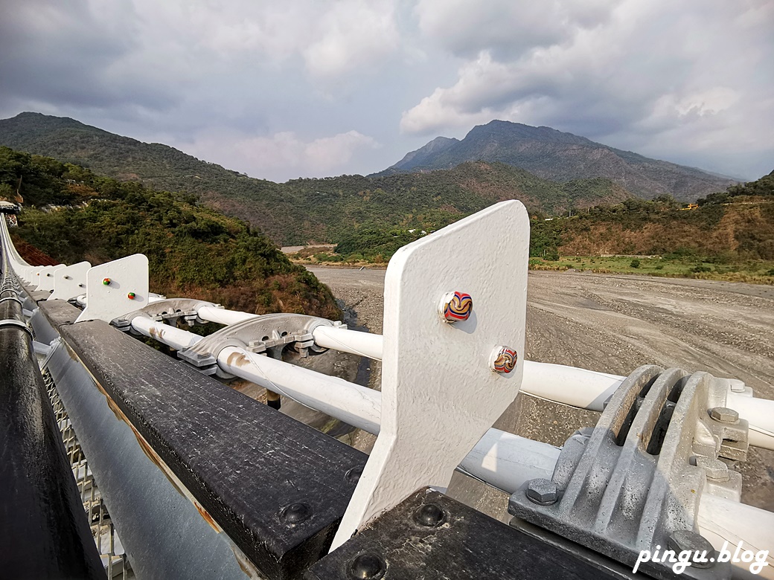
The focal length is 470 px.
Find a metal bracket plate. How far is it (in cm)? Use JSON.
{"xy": [443, 355], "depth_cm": 49.9}
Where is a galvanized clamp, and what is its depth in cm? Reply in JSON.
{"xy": [256, 340], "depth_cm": 144.9}
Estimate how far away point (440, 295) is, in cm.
48.6
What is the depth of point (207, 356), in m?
1.244
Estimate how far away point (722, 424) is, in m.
0.682
